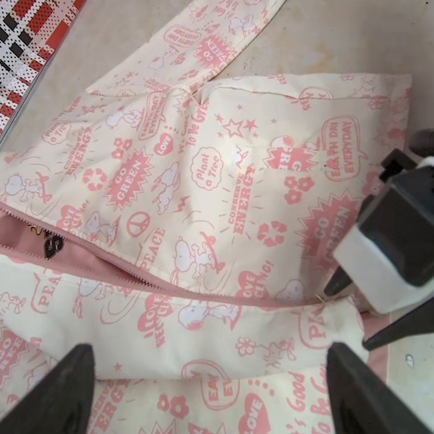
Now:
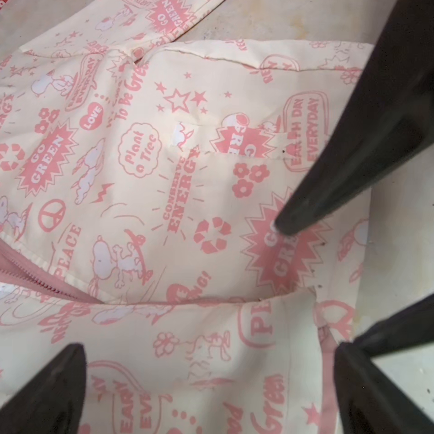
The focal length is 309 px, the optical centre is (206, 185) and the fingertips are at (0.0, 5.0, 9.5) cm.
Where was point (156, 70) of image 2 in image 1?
[214, 104]
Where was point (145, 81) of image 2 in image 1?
[208, 114]
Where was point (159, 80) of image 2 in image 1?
[218, 112]
